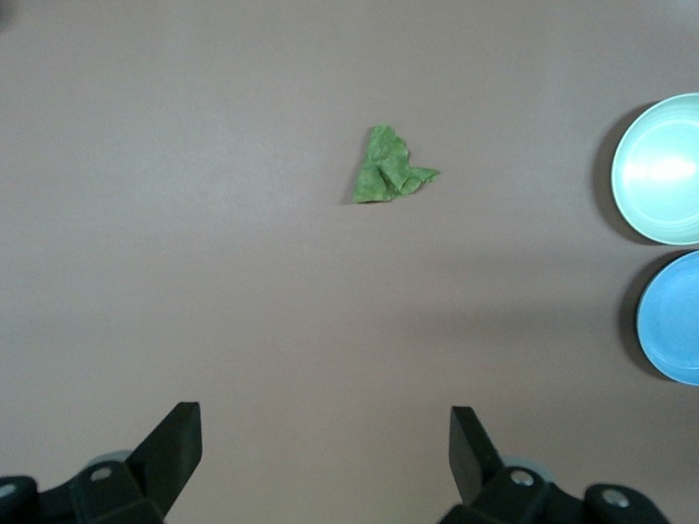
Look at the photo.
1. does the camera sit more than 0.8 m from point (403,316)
no
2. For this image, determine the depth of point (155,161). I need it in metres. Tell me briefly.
In camera coordinates, point (155,161) has a depth of 0.601 m.
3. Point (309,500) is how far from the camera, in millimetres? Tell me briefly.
Point (309,500) has a depth from the camera of 658 mm.
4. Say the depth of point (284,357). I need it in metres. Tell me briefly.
The camera is separated from point (284,357) by 0.632 m.
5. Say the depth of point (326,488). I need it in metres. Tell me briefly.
Point (326,488) lies at roughly 0.655 m from the camera.
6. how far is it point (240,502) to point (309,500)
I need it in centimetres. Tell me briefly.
A string stretched from point (240,502) to point (309,500) would measure 10.9 cm.
